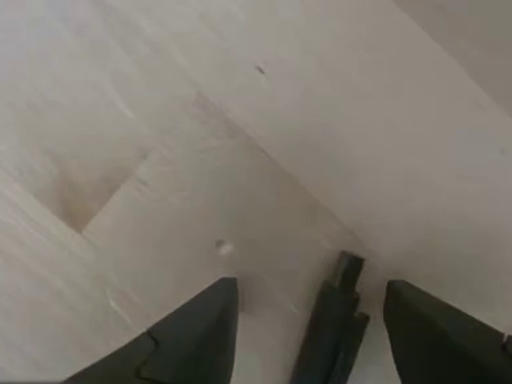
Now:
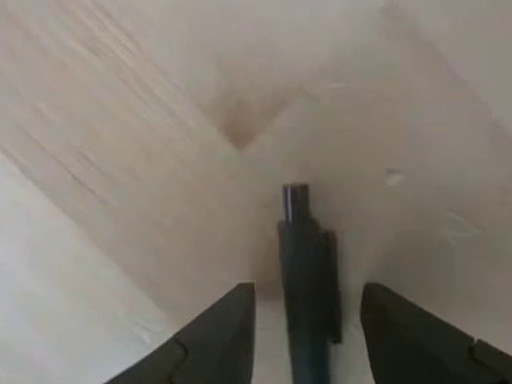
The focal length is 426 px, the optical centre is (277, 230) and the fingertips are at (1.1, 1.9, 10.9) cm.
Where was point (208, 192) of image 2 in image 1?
[46, 272]
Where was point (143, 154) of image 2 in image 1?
out of view
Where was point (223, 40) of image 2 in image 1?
[52, 132]
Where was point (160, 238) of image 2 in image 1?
[0, 319]
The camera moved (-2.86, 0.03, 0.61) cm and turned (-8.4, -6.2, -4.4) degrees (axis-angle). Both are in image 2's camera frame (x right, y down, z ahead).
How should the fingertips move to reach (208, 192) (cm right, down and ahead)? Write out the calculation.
Match in image 1: (46, 272)
Lens distortion: small
Without the rotation = (46, 272) rotated by (8.4, 6.2, 4.4) degrees = (103, 194)
Parallax in x = 103 - 208 = -105 px
Pixels from centre = 103 - 277 = -174 px
Depth = (focal length × move right - pixels from centre × move ahead) / parallax = (426 × (-2.86) - (-174) × 0.61) / (-105) = (-1218.36 - (-106.14)) / (-105) = -1112.22 / (-105) = 10.6 cm
Right of the camera = (x - centre x) × depth / focal length = (208 - 277) × 10.6 / 426 = -1.7 cm
Down from the camera = (y - centre y) × depth / focal length = (192 - 230) × 10.6 / 426 = -0.9 cm
From the fingertips = (right, down, depth) - fingertips = (-1.7, -0.9, 10.6) - (1.1, 1.9, 10.9) = (-2.8, -2.8, -0.3) cm
Between the fingers? no
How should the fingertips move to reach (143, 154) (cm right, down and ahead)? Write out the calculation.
Match in image 1: out of view, so can't triangulate
Depth by eye ≈ 10.6 cm
Right of the camera = (x - centre x) × depth / focal length = (143 - 277) × 10.6 / 426 = -3.3 cm
Down from the camera = (y - centre y) × depth / focal length = (154 - 230) × 10.6 / 426 = -1.9 cm
From the fingertips = (right, down, depth) - fingertips = (-3.3, -1.9, 10.6) - (1.1, 1.9, 10.9) = (-4.4, -3.8, -0.3) cm
Between the fingers? no
